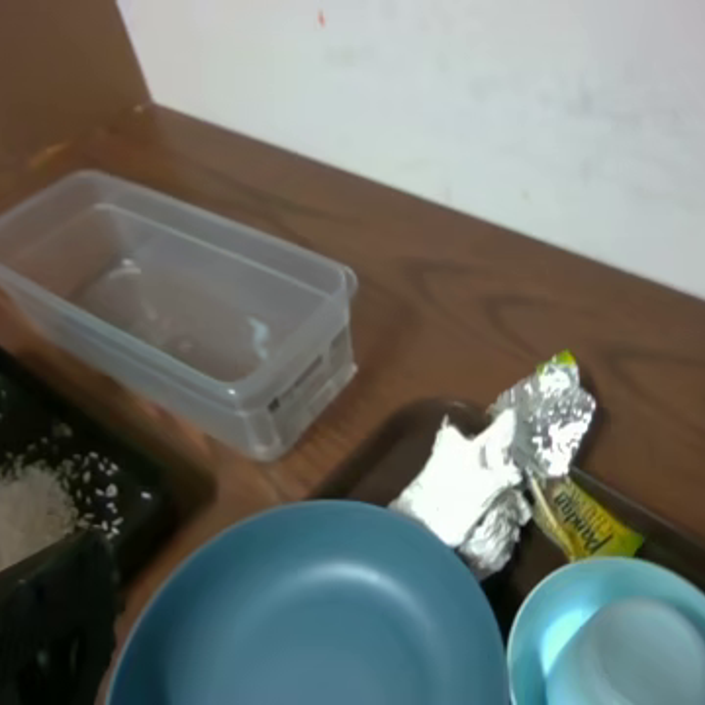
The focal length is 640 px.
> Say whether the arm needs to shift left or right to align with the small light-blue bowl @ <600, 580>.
Right.
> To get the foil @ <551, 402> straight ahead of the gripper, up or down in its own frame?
Down.
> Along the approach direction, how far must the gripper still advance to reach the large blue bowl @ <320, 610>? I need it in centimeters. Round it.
Approximately 21 centimeters.
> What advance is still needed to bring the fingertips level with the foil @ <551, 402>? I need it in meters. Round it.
Approximately 0.31 meters.
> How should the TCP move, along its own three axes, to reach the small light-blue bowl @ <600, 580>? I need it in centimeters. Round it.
10 centimeters to the right, 19 centimeters down and 19 centimeters forward.
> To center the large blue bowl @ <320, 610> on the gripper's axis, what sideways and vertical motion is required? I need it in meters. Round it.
0.06 meters to the left and 0.23 meters down.
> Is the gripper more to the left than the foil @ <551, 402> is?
Yes.
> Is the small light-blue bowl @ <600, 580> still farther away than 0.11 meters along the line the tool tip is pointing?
Yes.
